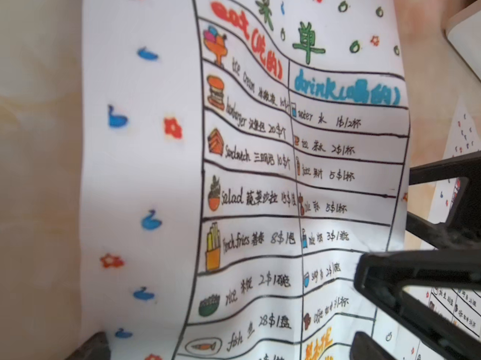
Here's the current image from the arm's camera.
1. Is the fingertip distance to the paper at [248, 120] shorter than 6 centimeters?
no
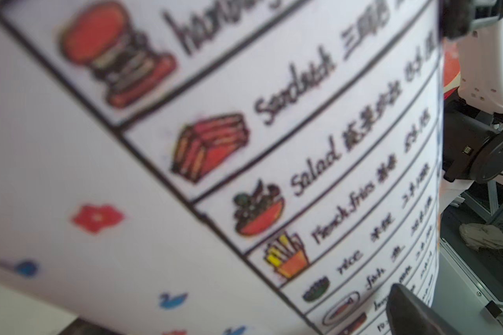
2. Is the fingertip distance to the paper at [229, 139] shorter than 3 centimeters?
no
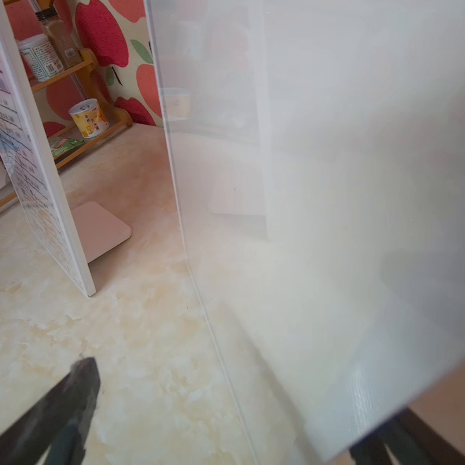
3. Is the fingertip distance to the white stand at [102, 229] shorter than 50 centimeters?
yes
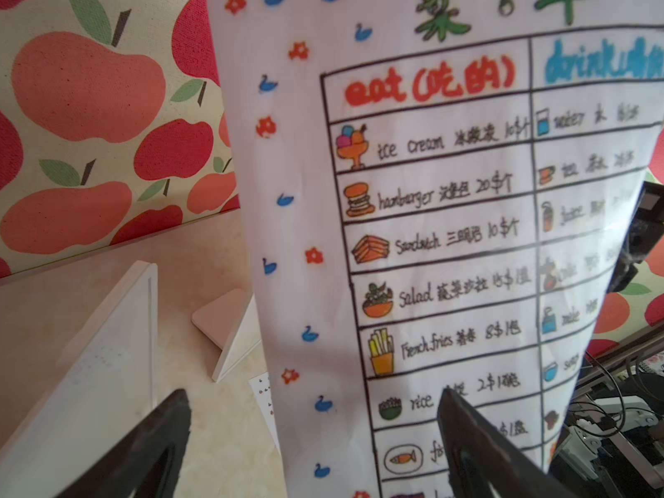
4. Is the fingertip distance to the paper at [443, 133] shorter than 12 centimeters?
yes
